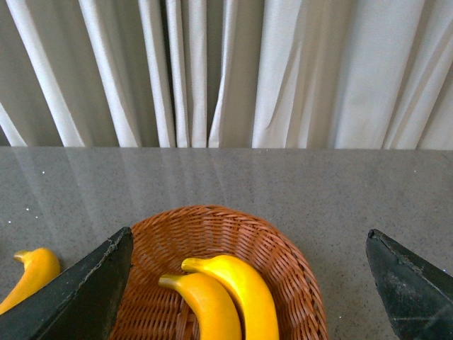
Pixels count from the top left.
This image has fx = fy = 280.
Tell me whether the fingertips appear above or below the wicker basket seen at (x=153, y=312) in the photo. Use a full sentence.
The fingertips appear above the wicker basket seen at (x=153, y=312) in the photo.
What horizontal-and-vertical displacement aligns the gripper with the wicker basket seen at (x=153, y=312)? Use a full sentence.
In the plane perpendicular to the gripper's axis, the tool must move to align with the wicker basket by 88 mm left and 215 mm down.
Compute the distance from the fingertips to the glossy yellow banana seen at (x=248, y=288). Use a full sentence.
The distance from the fingertips to the glossy yellow banana seen at (x=248, y=288) is 205 mm.
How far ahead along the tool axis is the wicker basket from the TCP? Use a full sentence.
Projected onto the approach axis, the distance from the fingertips to the wicker basket comes to 113 mm.
